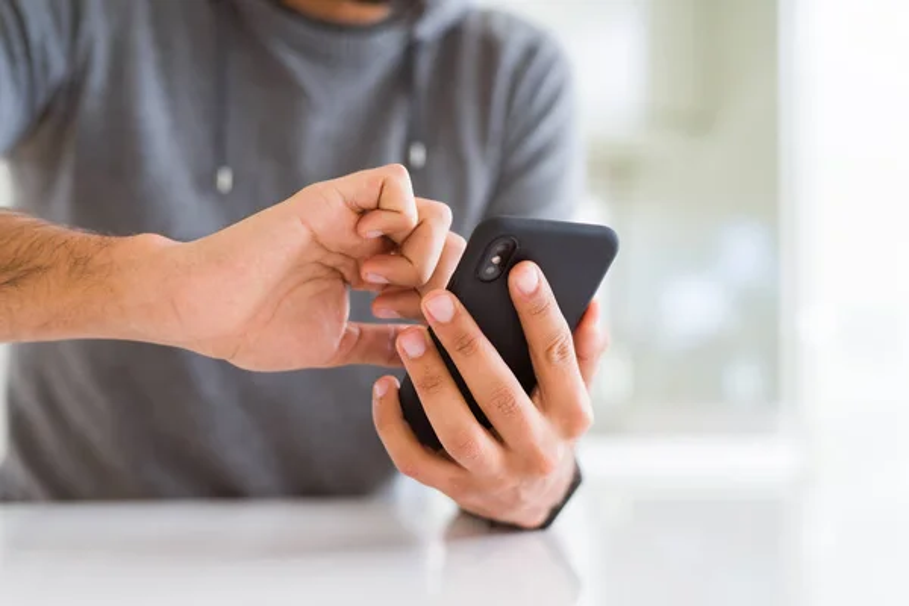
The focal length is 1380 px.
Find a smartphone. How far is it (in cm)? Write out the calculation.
Location: (494, 302)
Opposite edges: (409, 423), (576, 223)
Apparent size = √((576 - 409)² + (423 - 223)²) = 261 px
True size ≈ 14.0 cm
Distance from the camera = focal length · true size / apparent size = 1380 · 14.0 / 261 = 74.0 cm
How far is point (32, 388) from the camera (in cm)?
104.7
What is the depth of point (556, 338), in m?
0.746
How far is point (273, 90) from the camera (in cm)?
103.4
